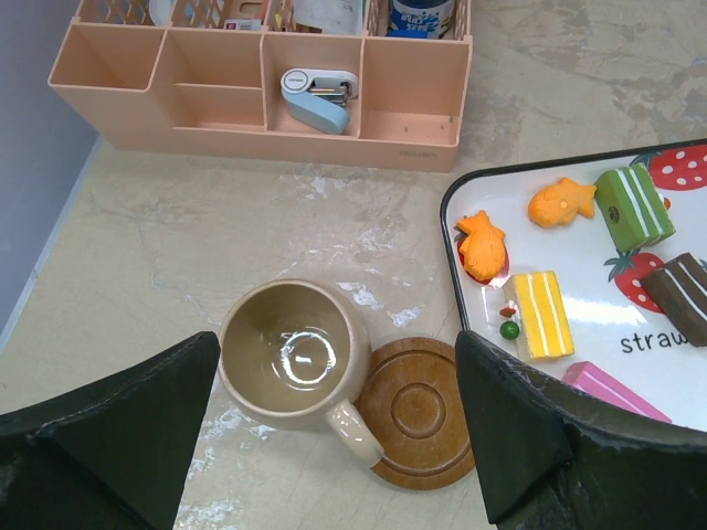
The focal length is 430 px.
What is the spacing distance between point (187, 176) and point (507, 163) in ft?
0.98

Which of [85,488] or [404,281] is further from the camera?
[404,281]

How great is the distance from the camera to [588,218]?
1.203ft

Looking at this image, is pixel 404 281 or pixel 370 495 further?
pixel 404 281

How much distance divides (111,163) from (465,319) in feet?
1.18

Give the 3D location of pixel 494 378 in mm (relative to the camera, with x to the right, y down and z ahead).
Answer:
(34, 27, 107)

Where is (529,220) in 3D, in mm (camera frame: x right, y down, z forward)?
(147, -42, 369)

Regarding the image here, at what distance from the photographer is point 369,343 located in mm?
289

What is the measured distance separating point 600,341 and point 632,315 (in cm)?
3.6

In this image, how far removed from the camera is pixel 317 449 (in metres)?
0.33

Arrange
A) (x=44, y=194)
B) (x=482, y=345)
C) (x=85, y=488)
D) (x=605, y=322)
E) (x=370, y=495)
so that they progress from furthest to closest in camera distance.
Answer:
(x=44, y=194) → (x=605, y=322) → (x=370, y=495) → (x=482, y=345) → (x=85, y=488)

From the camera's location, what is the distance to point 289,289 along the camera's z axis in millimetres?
280

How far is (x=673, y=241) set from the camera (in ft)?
1.17

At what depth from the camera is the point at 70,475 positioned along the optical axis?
72 mm

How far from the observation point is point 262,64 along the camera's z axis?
340mm

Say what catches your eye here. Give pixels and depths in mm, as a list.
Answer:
- tan mug (293, 358): 334 mm
- saucer (425, 409): 324 mm
- worktop (222, 242): 380 mm

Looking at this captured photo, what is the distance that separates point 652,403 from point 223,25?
0.52m

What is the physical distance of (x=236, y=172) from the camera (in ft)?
1.31
